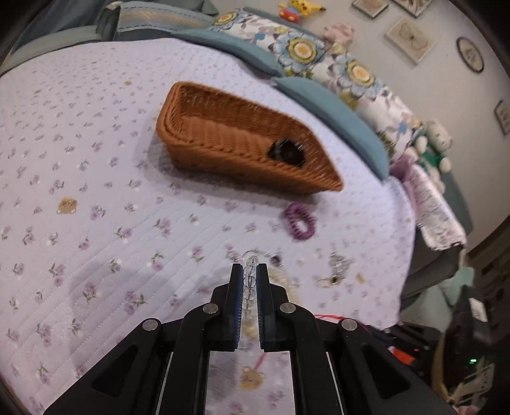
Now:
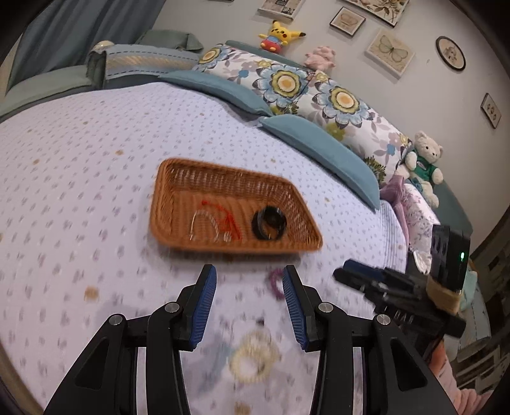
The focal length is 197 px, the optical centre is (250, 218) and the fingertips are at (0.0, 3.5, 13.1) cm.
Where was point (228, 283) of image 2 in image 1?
[238, 211]
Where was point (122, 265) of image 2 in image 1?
[112, 176]
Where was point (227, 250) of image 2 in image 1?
[243, 165]
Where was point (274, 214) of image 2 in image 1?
[292, 150]
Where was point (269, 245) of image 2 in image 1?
[290, 169]
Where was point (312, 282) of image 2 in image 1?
[330, 227]
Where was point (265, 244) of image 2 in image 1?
[285, 167]
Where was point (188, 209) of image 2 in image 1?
[199, 130]
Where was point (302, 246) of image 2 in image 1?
[323, 182]
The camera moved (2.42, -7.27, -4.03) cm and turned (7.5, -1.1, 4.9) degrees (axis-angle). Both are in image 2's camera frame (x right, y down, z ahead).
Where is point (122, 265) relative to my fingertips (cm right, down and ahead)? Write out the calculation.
Match in image 1: (112, 176)
Lens distortion: too large to triangulate
Estimated depth ≈ 21.7 cm
Right of the camera ≈ -17.2 cm
Down from the camera ≈ 6.3 cm
Offset = (right, down, depth) − fingertips = (-17.2, 6.3, 21.7) − (0.0, 3.5, 13.1) = (-17.2, 2.8, 8.6) cm
Between the fingers? no
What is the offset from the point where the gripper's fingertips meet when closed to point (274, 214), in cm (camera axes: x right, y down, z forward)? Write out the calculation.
Match in image 1: (292, 150)
Lens distortion: too large to triangulate
Estimated depth ≈ 36.2 cm
Right of the camera = (x − centre x) × depth / focal length = (274 − 250) × 36.2 / 197 = 4.4 cm
Down from the camera = (y − centre y) × depth / focal length = (214 − 218) × 36.2 / 197 = -0.7 cm
Offset = (right, down, depth) − fingertips = (4.4, -0.7, 36.2) − (0.0, 3.5, 13.1) = (4.4, -4.2, 23.1) cm
Between the fingers? no
